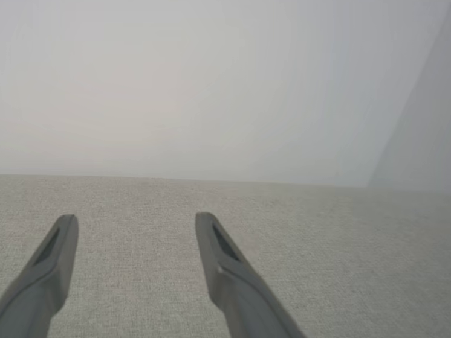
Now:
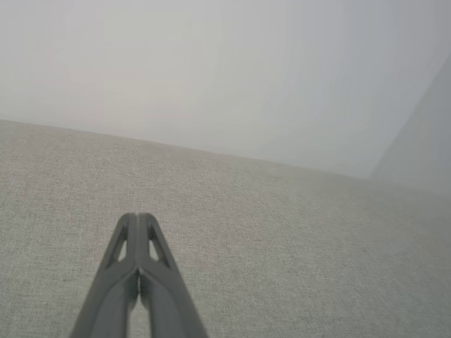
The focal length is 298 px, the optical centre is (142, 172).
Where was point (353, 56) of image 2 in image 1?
[332, 68]
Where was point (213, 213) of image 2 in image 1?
hidden
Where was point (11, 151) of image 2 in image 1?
[7, 209]
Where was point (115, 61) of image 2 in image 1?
[102, 103]
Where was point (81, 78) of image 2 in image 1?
[70, 122]
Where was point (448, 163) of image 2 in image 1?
[446, 157]
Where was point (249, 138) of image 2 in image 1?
[244, 159]
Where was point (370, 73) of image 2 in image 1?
[352, 82]
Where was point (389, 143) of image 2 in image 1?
[383, 146]
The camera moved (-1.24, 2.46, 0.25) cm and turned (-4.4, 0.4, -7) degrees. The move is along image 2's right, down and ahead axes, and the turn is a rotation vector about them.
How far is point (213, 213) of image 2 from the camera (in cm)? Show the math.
Same point in image 1: hidden, so can't triangulate
Depth by eye ≈ 32.2 cm
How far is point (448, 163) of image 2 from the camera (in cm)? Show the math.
Same point in image 1: (446, 157)
Lens distortion: too large to triangulate
Depth by eye ≈ 78.5 cm
